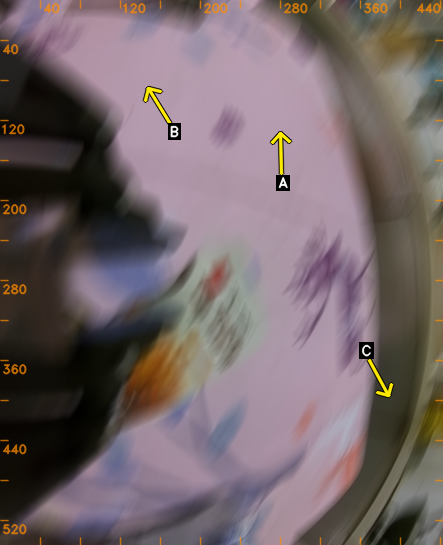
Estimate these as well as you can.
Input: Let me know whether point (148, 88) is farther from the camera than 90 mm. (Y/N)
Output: Y.
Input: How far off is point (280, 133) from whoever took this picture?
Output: 214 mm.
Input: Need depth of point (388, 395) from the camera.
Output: 556 mm.
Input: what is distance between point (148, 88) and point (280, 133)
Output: 141 mm.
